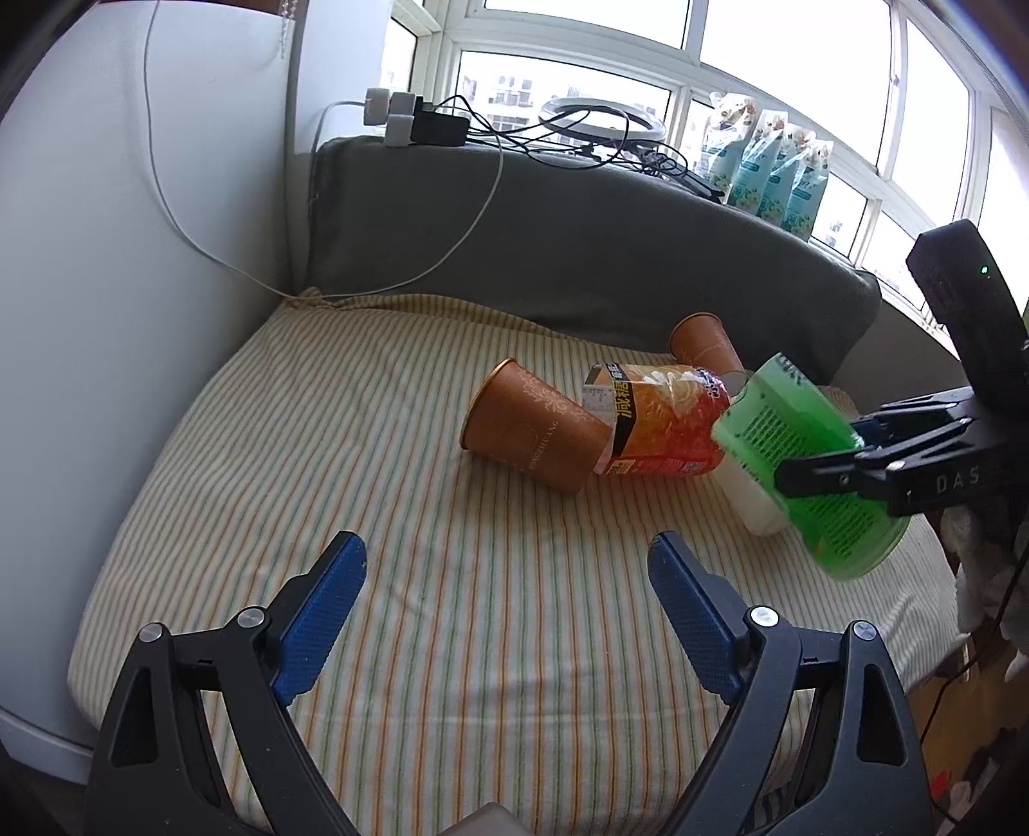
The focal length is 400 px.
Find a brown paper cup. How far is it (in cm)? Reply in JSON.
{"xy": [519, 422], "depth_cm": 23.9}
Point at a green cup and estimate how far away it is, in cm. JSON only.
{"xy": [780, 419], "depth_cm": 15.4}
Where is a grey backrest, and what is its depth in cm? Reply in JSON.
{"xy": [609, 253], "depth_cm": 41.6}
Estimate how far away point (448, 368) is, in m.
0.356
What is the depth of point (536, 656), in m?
0.178
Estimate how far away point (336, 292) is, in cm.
44.8
